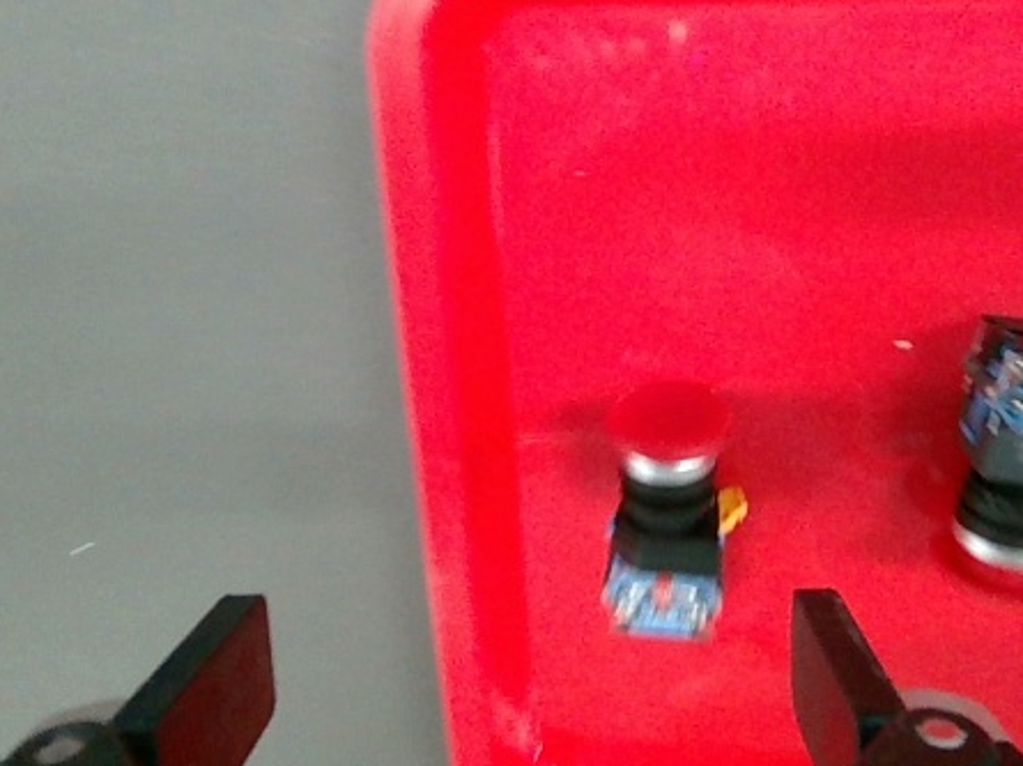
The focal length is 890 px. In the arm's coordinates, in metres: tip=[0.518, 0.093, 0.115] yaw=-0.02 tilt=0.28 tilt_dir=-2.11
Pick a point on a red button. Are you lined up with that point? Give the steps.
Red button: pixel (667, 419)
Going straight down, the gripper lands at: (613, 382)
Offset right in the picture ≈ 0.018 m
Offset up in the picture ≈ -0.007 m
Picture right, in the arm's axes = (cos(yaw), sin(yaw)) = (cos(-0.02), sin(-0.02)) = (1.000, -0.020)
Picture up, in the arm's axes = (-sin(yaw), cos(yaw)) = (0.020, 1.000)
Move = offset right × picture right + offset up × picture up = 0.018 × (1.000, -0.020) + (-0.007) × (0.020, 1.000) = (0.018, -0.007) m
New position = tip + move = (0.518, 0.093) + (0.018, -0.007) = (0.536, 0.086) m
Length of the move = √(0.018² + (-0.007)²) = 0.019 m
Lined up (within 0.02 m)? 0.019 < 0.02, so yes
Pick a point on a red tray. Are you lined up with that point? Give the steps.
Red tray: pixel (739, 143)
Going straight down, the gripper lands at: (613, 382)
Offset right in the picture ≈ 0.037 m
Offset up in the picture ≈ 0.076 m
Picture right, in the arm's axes = (cos(yaw), sin(yaw)) = (cos(-0.02), sin(-0.02)) = (1.000, -0.020)
Picture up, in the arm's axes = (-sin(yaw), cos(yaw)) = (0.020, 1.000)
Move = offset right × picture right + offset up × picture up = 0.037 × (1.000, -0.020) + 0.076 × (0.020, 1.000) = (0.039, 0.075) m
New position = tip + move = (0.518, 0.093) + (0.039, 0.075) = (0.557, 0.168) m
Length of the move = √(0.039² + 0.075²) = 0.085 m
Lined up (within 0.02 m)? 0.085 ≥ 0.02, so no
